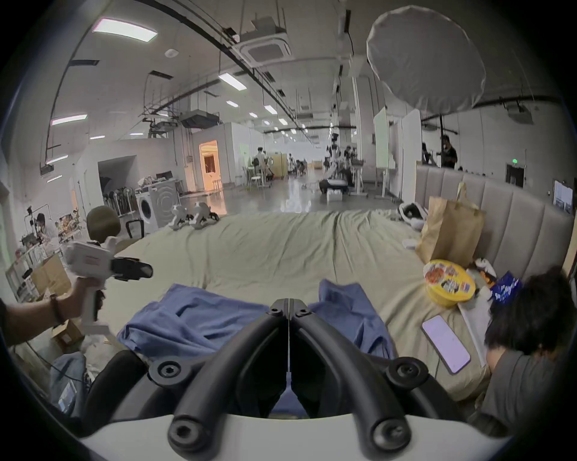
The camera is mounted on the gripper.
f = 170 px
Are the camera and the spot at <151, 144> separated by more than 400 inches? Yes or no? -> No.
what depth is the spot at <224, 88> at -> The depth is 519.9 centimetres.
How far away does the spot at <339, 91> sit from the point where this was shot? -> 538.2 centimetres or so.
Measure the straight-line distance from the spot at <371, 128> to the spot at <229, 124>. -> Just about 563.7 centimetres.
